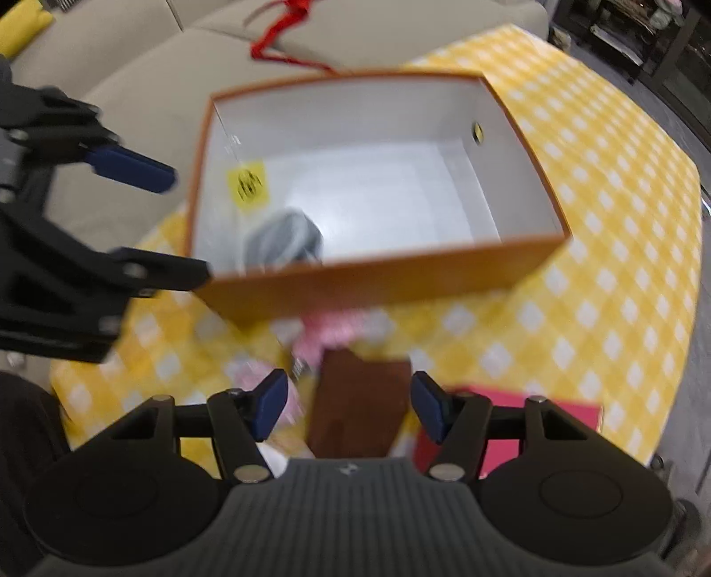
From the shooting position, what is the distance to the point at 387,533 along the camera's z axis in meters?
0.04

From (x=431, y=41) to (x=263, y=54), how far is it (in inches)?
12.17

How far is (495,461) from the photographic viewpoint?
163 mm

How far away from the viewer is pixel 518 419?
3.37 inches

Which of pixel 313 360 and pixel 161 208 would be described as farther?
pixel 161 208

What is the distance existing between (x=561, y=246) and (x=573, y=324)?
5.15 inches

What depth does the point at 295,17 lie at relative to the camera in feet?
1.52

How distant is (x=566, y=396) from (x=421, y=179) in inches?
11.17

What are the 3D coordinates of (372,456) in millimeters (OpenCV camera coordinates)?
(19, 135, 264)

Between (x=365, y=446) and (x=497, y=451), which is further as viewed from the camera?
(x=365, y=446)

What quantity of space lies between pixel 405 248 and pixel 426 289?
6.9 cm

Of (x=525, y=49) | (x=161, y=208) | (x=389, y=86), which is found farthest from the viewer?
(x=525, y=49)

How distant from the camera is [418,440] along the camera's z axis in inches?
10.37

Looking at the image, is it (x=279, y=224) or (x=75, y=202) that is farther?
(x=75, y=202)

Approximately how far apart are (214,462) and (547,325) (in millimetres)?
352

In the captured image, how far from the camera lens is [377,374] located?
0.28 metres

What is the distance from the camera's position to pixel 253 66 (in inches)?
17.31

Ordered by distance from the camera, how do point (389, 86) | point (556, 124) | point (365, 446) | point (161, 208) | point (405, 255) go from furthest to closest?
1. point (556, 124)
2. point (161, 208)
3. point (389, 86)
4. point (365, 446)
5. point (405, 255)

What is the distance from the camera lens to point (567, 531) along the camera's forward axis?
0.126 ft

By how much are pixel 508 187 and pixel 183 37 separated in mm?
776

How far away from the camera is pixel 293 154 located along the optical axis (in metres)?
0.37

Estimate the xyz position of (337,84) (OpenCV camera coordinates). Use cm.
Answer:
(-1.2, -21.2, 27.8)

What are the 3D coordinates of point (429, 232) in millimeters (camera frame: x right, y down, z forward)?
(82, -69, 332)
